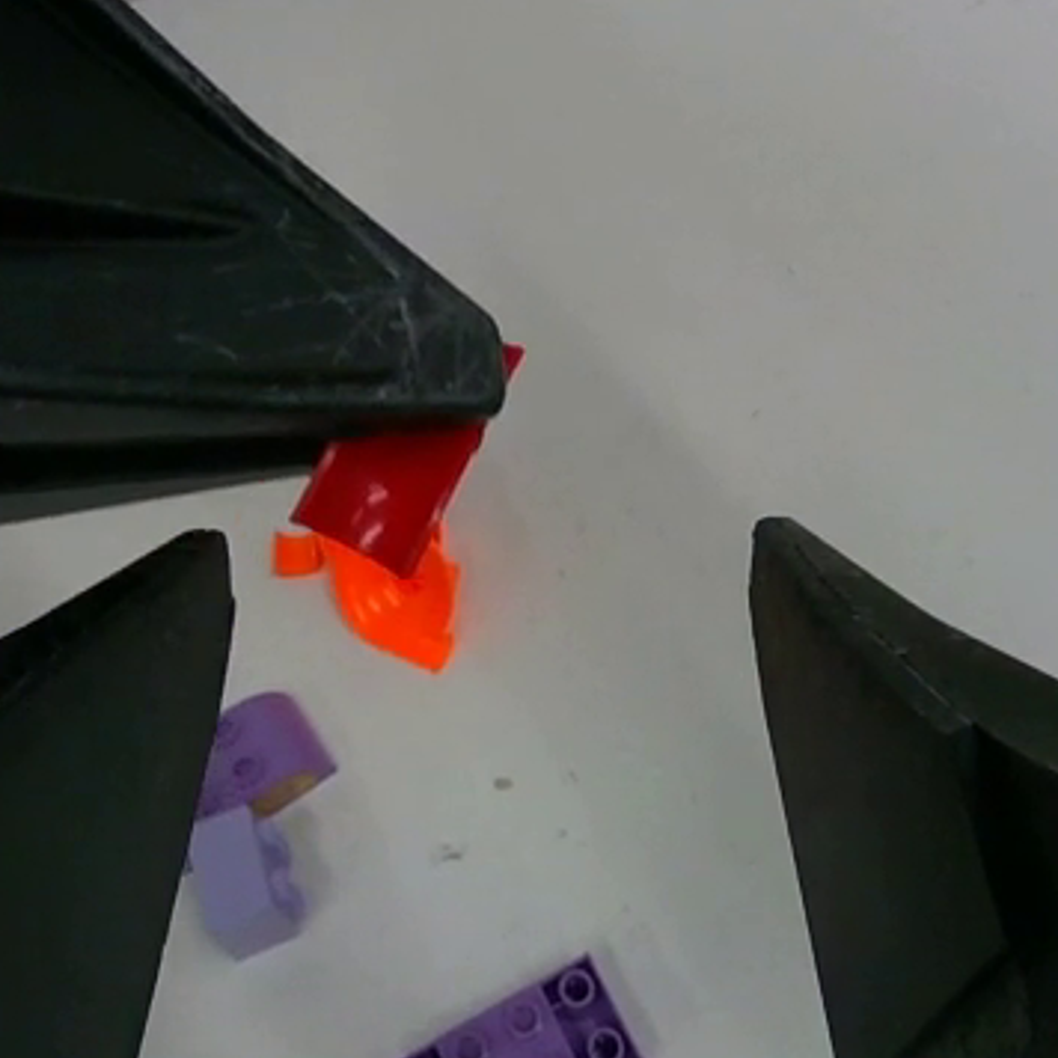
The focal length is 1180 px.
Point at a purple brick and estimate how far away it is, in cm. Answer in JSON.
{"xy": [251, 901], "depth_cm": 32.6}
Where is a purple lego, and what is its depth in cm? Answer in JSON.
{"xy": [548, 1044], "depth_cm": 30.7}
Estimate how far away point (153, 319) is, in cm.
13.0
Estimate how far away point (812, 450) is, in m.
0.445
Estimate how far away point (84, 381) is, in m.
0.123
